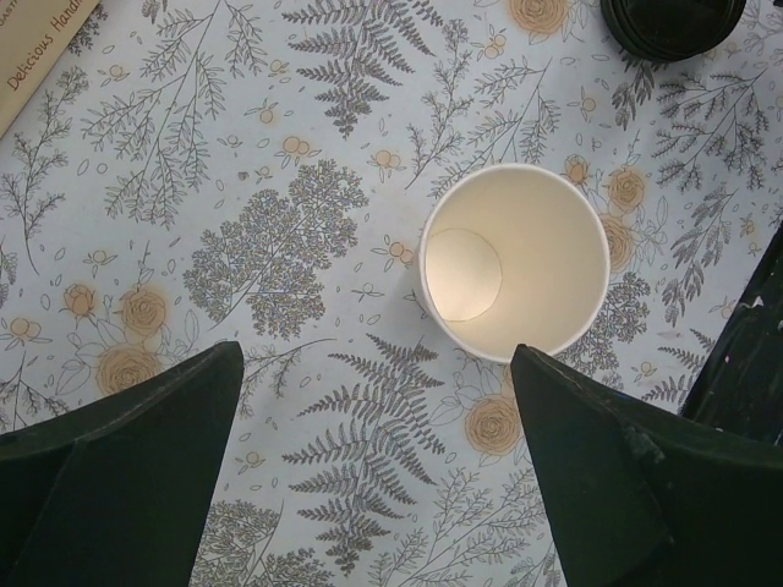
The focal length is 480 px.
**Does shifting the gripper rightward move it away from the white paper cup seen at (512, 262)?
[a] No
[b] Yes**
[a]

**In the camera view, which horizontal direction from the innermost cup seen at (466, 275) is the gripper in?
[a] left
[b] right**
[a]

